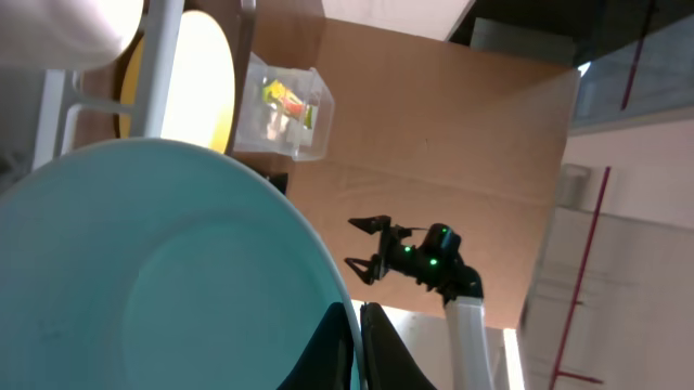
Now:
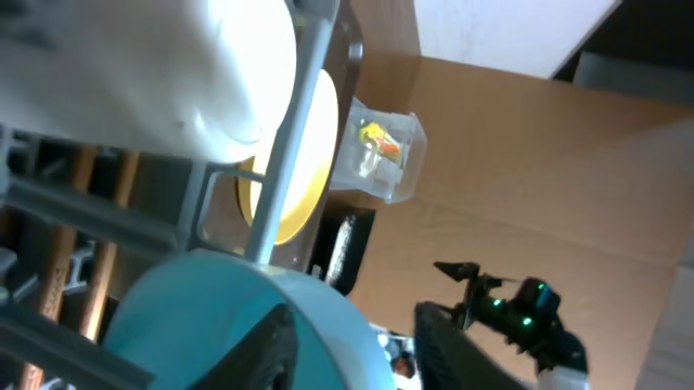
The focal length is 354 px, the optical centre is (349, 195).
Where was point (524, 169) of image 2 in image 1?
[427, 128]
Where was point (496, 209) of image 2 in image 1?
[404, 167]
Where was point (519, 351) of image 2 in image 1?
[428, 289]
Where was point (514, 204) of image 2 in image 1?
[420, 161]
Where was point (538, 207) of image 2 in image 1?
[441, 162]
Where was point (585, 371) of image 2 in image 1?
[480, 296]
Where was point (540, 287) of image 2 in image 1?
[444, 231]
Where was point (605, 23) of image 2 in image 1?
out of view
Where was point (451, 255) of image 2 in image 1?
[366, 212]
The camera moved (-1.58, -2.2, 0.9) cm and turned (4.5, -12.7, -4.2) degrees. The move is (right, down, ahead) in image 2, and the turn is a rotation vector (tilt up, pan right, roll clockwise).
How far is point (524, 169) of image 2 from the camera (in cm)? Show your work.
Match in image 1: (427, 128)
Lens distortion: small
With the camera's turn undone = (427, 128) rotated by (-4.5, 12.7, 4.2) degrees = (518, 162)
Shift in y = 162 - 169 = -7 px, too small to triangulate
Depth by eye ≈ 97.8 cm
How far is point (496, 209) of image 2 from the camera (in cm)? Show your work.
Match in image 1: (404, 167)
Lens distortion: small
With the camera's turn undone = (404, 167) rotated by (-4.5, 12.7, 4.2) degrees = (489, 201)
Shift in y = 201 - 209 = -8 px, too small to triangulate
Depth by eye ≈ 99.8 cm
